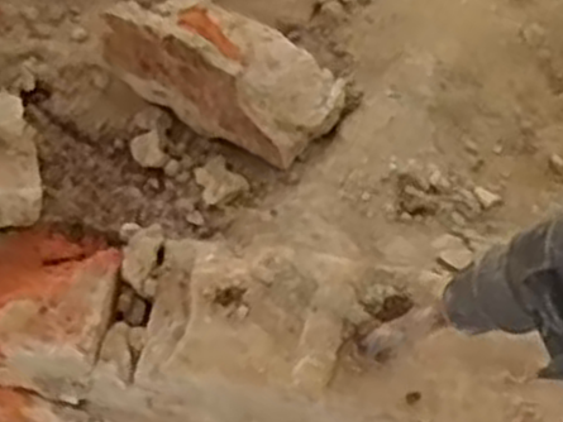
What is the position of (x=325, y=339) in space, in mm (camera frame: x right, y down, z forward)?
(35, 101, 775)

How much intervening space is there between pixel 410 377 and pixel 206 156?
296mm

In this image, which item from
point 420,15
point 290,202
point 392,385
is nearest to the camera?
point 392,385

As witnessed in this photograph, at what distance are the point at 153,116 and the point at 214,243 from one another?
7.21 inches

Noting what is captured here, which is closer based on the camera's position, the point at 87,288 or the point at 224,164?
the point at 87,288

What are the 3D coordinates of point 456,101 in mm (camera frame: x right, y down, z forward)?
(164, -103, 917)

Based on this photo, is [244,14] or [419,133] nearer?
[419,133]

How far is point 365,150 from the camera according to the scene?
2.914 feet

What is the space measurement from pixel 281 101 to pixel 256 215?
0.379 feet

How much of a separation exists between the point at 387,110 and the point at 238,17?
0.628 ft

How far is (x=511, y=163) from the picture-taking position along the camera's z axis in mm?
902

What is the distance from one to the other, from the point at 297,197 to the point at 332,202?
34mm

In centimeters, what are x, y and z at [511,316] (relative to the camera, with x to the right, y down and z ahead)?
(13.7, 6.3, 58.0)

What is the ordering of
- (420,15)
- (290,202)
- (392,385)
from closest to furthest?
(392,385) < (290,202) < (420,15)

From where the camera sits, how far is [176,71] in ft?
2.991

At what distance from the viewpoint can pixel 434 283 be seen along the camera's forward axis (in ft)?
2.637

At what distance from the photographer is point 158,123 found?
37.59 inches

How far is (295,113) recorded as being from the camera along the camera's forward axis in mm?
911

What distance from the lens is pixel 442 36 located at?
960 mm

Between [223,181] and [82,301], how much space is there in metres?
0.175

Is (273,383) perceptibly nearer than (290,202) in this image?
Yes

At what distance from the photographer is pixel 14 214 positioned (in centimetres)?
87.7

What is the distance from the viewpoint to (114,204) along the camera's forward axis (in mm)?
908
